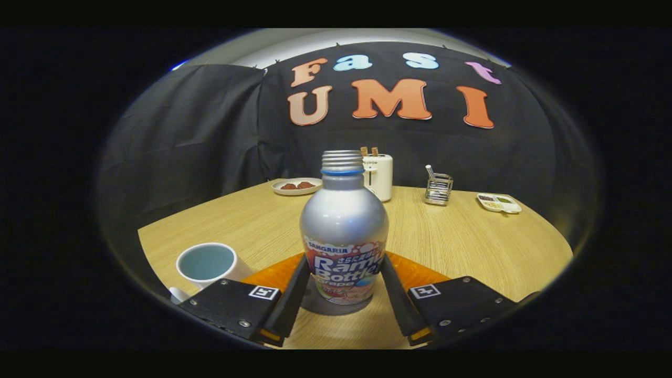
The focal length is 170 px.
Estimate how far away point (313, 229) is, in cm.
10.8
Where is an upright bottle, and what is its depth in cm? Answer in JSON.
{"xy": [344, 226], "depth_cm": 10.1}
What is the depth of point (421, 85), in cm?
57.0
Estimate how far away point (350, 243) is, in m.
0.102
